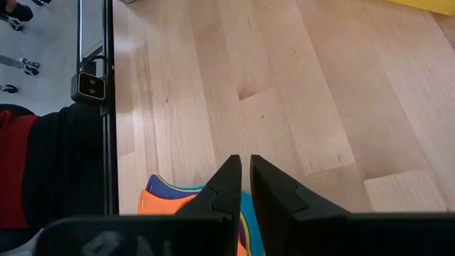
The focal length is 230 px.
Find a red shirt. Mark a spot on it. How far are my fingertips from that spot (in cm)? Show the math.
Where the fingertips would meet: at (250, 166), depth ~ 10.9 cm
Red shirt: at (15, 124), depth ~ 56.3 cm
Forward = object depth - fingertip depth = 56.3 - 10.9 = 45.4 cm
Right of the fingertips ~ -53.6 cm
Down from the fingertips ~ -2.4 cm
Total distance = sqrt(forward**2 + right**2 + down**2) = sqrt(45.4**2 + (-53.6)**2 + (-2.4)**2) = 70.3 cm
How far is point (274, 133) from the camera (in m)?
0.24
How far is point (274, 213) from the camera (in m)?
0.08
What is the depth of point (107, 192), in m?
0.35
